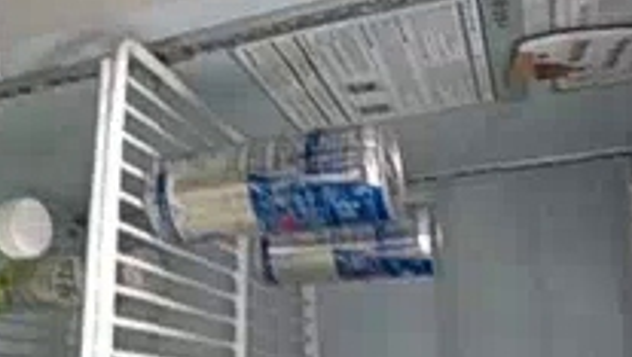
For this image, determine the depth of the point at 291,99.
46.7 cm

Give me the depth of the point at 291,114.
48.7 cm

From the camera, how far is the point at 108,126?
34.3 cm

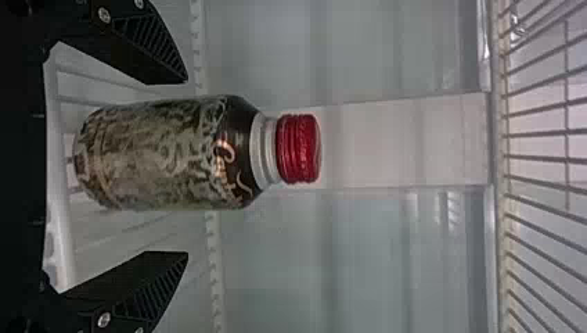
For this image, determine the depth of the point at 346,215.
31.6 cm

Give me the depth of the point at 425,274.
30.3 cm

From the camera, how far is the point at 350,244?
31.7 cm

